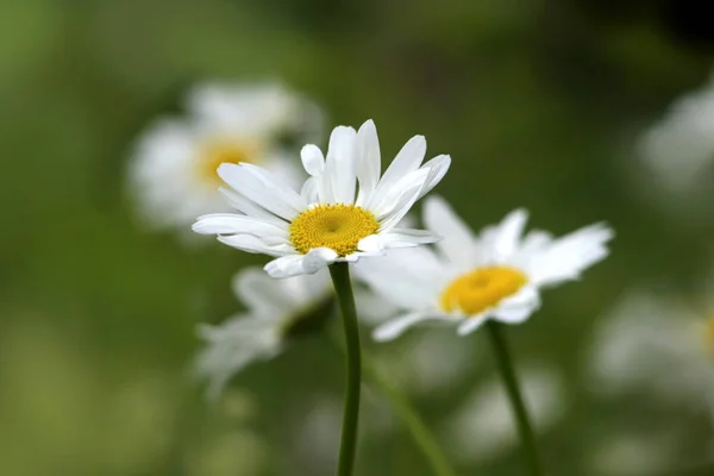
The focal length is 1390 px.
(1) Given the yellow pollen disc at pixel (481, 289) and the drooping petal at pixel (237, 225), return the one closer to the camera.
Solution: the drooping petal
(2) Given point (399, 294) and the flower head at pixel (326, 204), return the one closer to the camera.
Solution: the flower head at pixel (326, 204)
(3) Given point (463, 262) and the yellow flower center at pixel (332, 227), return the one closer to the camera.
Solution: the yellow flower center at pixel (332, 227)
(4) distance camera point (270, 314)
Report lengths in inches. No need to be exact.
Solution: approximately 12 in
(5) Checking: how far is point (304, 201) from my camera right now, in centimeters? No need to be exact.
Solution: approximately 25 cm
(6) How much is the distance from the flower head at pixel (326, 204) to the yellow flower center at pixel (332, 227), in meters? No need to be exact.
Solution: approximately 0.01 m
